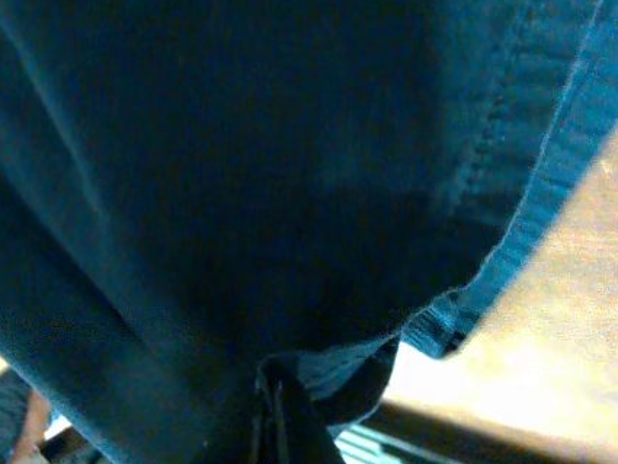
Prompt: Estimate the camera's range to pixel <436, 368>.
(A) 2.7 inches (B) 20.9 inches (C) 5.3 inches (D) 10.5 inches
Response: D

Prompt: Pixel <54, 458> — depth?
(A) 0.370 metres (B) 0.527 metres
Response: A

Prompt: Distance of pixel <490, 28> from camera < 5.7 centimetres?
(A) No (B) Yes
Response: A

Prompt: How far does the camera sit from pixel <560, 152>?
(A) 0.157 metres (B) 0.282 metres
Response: A

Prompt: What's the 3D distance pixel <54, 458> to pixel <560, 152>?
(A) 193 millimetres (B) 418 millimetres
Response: B

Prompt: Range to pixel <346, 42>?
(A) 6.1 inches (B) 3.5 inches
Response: A

